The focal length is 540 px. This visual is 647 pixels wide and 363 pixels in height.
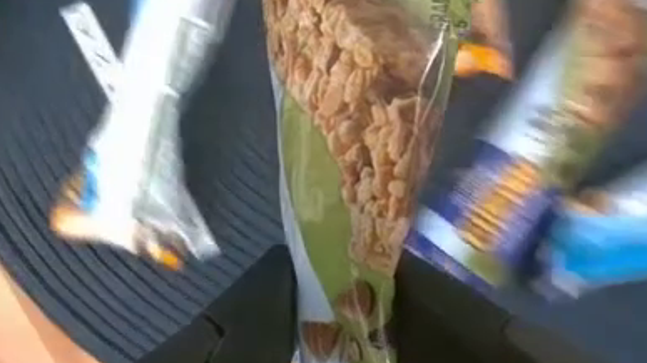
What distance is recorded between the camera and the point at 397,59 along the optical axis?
0.287ft

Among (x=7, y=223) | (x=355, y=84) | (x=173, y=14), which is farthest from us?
(x=7, y=223)

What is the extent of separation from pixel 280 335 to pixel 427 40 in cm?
5.2

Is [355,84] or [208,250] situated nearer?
[355,84]

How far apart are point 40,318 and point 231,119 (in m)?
0.102

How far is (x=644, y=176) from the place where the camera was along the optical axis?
20.2 cm

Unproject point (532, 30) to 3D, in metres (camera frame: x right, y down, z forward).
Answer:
(0.077, -0.056, 0.207)

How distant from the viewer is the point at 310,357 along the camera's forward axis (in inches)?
3.67

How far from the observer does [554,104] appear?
0.191 meters

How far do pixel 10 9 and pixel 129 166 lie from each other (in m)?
0.073

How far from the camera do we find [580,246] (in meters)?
0.198

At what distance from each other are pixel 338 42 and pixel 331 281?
1.55 inches

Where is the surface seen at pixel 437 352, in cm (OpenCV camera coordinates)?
(1.6, 2.4, 7.7)

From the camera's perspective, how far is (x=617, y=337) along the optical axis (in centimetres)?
22.3

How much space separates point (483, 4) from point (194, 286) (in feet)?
0.470

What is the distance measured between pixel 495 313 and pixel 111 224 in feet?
0.465

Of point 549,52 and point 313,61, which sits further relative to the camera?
point 549,52

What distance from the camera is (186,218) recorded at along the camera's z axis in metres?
0.191

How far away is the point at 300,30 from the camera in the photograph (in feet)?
0.301

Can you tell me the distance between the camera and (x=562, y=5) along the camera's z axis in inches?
8.04

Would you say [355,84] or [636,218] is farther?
[636,218]

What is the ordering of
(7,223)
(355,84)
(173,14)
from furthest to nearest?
(7,223), (173,14), (355,84)

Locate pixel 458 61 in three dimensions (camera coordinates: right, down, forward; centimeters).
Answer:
(4.6, -4.2, 19.1)
